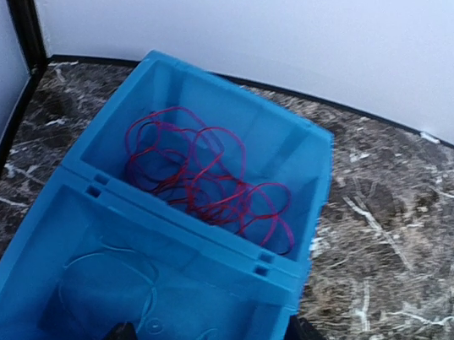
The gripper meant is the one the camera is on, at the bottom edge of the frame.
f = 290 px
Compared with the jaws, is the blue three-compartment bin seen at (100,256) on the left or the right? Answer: Left.
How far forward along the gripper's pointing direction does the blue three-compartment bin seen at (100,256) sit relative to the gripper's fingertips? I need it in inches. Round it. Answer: 6in.
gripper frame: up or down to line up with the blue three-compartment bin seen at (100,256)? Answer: Down.
